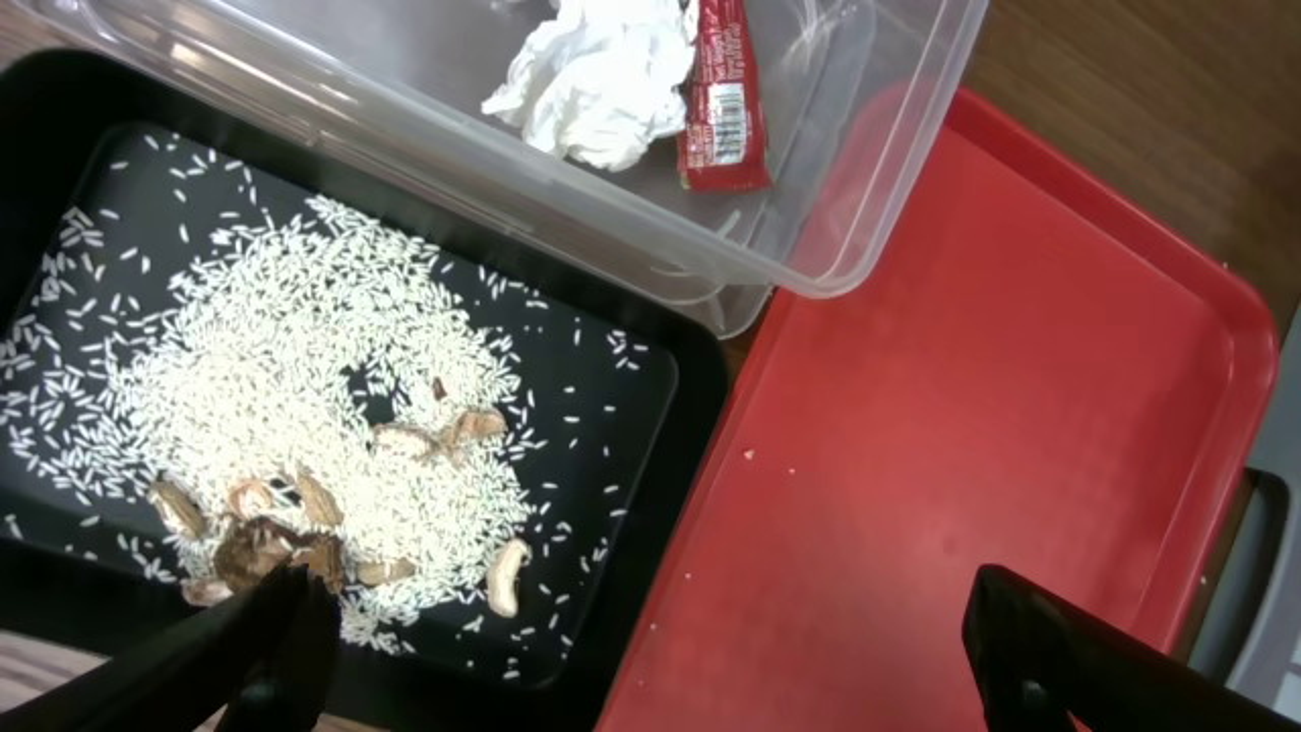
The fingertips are 20 centimeters off the table.
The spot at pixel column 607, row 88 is 3 centimeters above the table.
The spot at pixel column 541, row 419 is 0 centimeters above the table.
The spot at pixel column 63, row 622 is 2 centimeters above the table.
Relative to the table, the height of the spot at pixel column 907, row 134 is 10 centimeters.
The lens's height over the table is 29 centimeters.
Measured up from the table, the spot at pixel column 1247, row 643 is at 3 centimeters.
